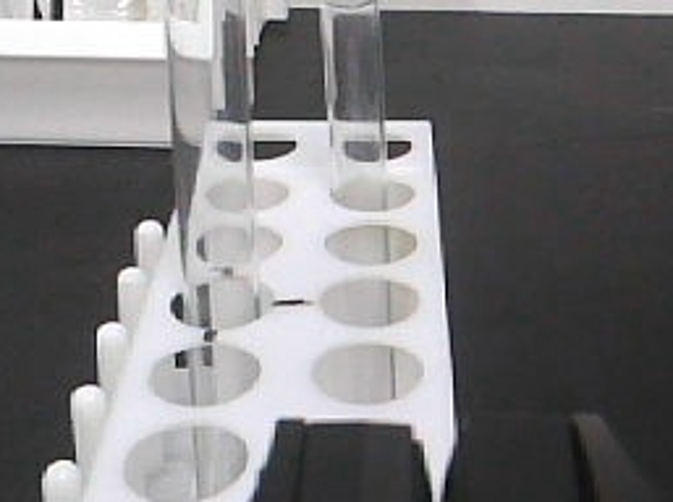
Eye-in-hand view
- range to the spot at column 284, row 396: 10.5 in
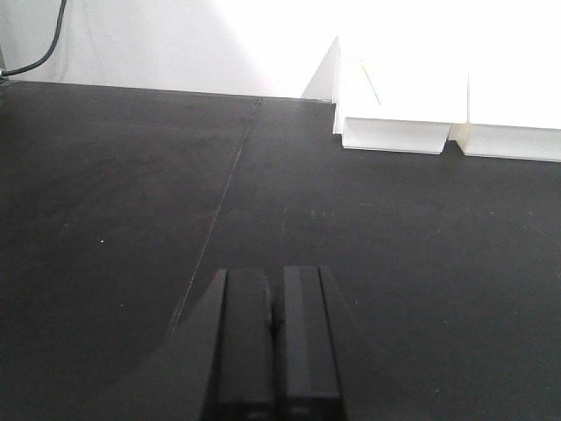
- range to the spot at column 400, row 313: 13.1 in
